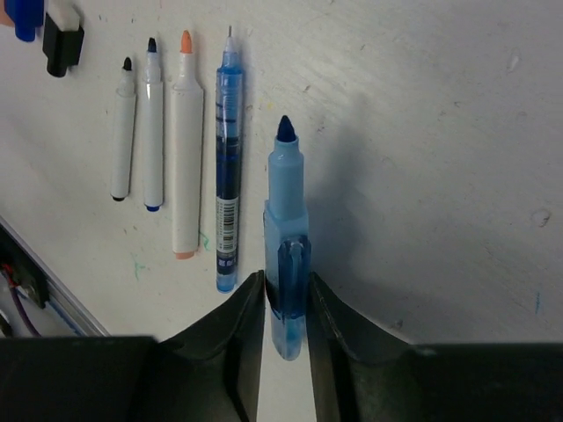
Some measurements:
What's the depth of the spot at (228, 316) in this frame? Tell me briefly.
The depth at the spot at (228, 316) is 8.9 cm.
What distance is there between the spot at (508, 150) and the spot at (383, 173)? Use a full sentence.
The straight-line distance between the spot at (508, 150) and the spot at (383, 173) is 3.5 cm.
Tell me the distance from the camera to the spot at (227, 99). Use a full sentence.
Relative to the camera, the spot at (227, 99) sits at a depth of 12.5 cm.
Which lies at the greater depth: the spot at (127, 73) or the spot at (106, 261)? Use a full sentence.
Comparing the spot at (106, 261) and the spot at (127, 73), the more distant object is the spot at (106, 261).
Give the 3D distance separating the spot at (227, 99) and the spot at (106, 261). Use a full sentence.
Measured point to point, the spot at (227, 99) and the spot at (106, 261) are 21.1 cm apart.
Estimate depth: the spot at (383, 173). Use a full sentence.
The spot at (383, 173) lies at roughly 11.1 cm from the camera.
